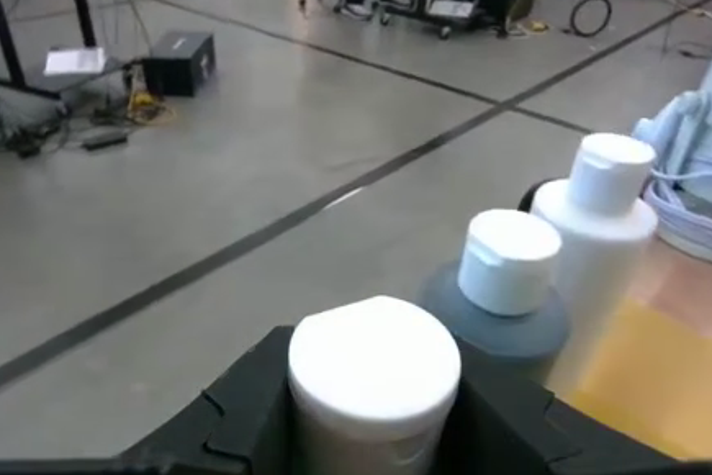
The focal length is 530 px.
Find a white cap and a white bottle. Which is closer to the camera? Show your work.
White cap: at (513, 244), depth: about 15.8 cm
White bottle: at (590, 203), depth: about 21.2 cm
Comparison: 15.8 < 21.2
Answer: white cap
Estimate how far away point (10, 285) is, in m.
1.643
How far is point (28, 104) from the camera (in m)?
2.614
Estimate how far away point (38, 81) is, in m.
2.693
